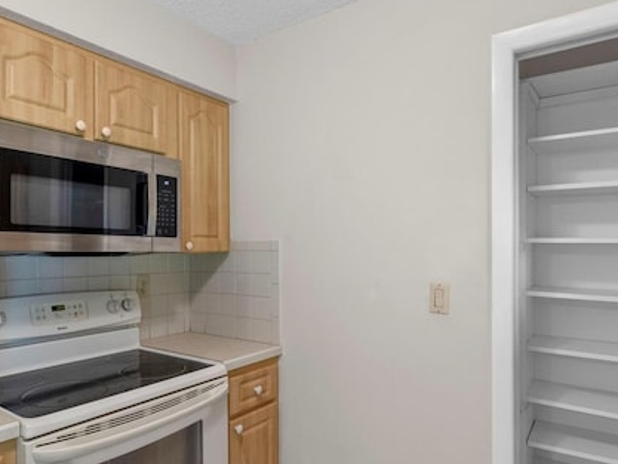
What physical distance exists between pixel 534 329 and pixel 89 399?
196 centimetres

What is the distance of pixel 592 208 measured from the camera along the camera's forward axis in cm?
214

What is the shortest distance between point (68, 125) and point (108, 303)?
78cm

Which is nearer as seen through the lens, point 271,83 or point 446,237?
point 446,237

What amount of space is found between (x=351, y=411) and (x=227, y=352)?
0.58 m

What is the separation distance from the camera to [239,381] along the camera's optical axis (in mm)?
1840

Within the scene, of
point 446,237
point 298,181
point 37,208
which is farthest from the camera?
point 298,181

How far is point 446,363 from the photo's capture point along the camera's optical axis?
5.41 ft

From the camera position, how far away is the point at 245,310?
7.19 feet

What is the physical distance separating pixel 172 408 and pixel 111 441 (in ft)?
0.81

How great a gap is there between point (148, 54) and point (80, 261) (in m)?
0.91

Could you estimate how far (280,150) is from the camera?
2105mm

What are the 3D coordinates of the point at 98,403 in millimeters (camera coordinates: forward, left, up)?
(1287, 630, -514)

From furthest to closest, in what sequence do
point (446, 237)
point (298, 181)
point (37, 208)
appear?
point (298, 181), point (446, 237), point (37, 208)

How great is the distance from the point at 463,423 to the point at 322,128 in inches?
50.2

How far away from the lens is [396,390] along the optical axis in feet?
5.74

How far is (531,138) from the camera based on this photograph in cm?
210

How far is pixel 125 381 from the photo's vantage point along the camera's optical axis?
4.97ft

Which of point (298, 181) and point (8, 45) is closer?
point (8, 45)

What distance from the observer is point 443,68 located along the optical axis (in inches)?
67.1

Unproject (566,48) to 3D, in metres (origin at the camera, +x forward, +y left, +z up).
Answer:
(1.51, -0.80, 0.57)

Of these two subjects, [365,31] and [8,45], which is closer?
[8,45]

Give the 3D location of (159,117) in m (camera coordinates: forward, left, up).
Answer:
(1.90, 0.63, 0.48)
